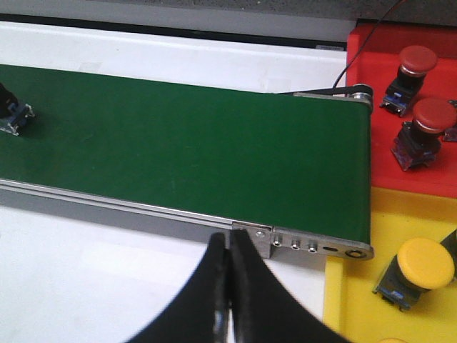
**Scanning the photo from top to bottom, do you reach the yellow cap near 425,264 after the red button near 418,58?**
Yes

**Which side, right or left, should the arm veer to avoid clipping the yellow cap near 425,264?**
Left

